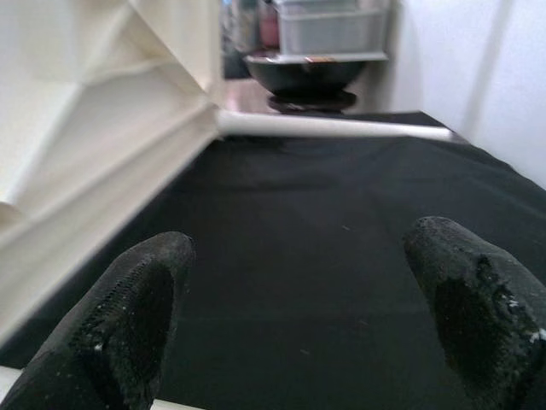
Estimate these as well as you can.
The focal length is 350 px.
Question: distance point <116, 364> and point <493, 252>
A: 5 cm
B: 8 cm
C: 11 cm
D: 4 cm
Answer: B

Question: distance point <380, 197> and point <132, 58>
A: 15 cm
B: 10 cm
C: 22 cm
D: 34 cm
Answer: D

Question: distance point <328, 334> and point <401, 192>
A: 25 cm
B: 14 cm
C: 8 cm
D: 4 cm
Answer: A

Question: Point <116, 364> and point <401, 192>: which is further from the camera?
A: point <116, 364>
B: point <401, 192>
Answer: B

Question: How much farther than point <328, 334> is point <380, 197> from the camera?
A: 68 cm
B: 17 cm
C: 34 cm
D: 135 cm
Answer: B

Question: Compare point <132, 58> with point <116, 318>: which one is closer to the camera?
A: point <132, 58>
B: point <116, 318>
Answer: B

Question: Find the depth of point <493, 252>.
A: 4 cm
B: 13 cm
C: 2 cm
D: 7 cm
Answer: D

